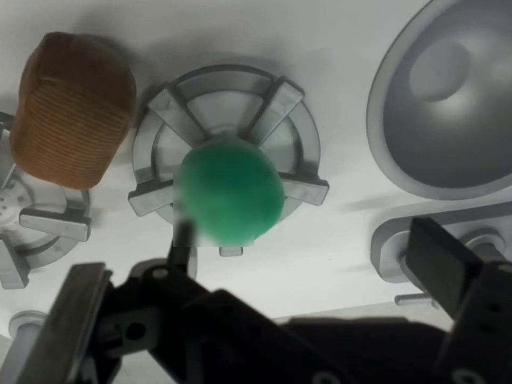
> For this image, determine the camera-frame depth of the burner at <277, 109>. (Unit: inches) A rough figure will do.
Estimated at 10in.
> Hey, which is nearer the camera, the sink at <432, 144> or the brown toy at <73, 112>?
Closer: the brown toy
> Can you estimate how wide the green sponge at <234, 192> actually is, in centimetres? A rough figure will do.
Roughly 6cm.
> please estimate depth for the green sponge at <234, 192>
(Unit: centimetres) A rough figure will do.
About 20cm.
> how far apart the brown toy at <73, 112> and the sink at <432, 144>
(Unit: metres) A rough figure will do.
Looks like 0.24m.
